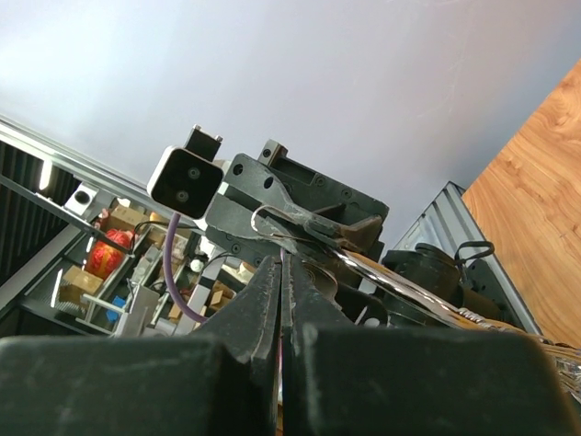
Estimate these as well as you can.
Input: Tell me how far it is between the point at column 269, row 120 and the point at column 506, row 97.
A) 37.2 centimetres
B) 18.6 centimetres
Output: A)
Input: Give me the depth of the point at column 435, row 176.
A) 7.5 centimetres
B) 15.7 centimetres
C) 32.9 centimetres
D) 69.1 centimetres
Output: D)
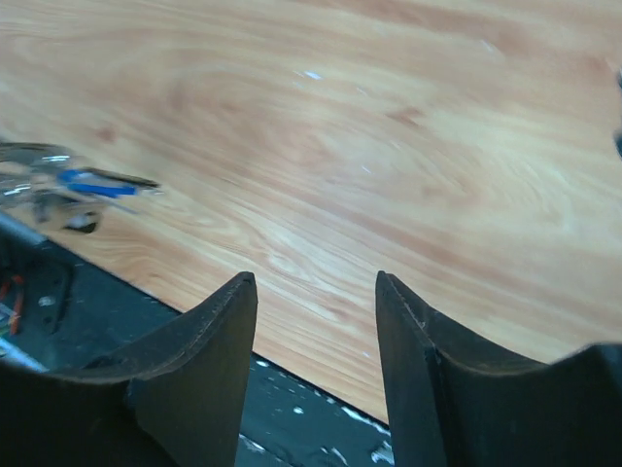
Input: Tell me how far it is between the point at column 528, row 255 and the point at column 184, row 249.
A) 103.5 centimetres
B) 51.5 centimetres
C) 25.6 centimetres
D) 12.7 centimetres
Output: C)
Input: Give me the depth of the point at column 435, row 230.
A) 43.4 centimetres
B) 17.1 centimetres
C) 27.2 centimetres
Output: C)
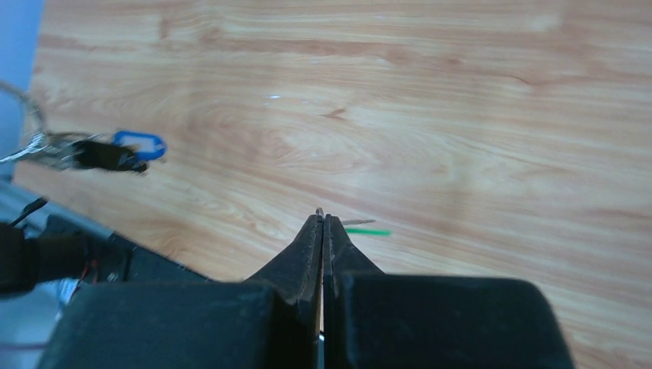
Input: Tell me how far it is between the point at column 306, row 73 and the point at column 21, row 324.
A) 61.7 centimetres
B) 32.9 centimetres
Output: A)
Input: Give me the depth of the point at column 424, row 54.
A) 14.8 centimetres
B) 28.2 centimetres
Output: B)
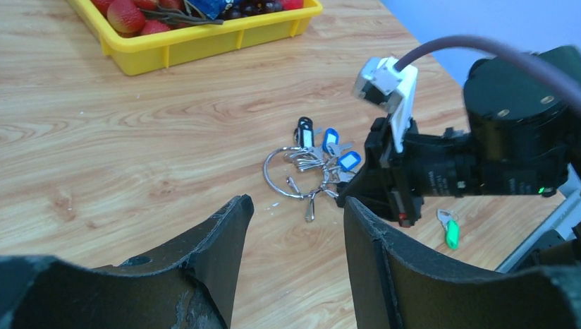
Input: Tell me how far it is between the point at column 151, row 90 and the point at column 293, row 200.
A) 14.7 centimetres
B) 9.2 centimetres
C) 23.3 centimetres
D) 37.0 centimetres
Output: C)
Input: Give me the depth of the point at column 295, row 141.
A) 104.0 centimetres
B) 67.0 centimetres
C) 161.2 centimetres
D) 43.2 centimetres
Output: D)
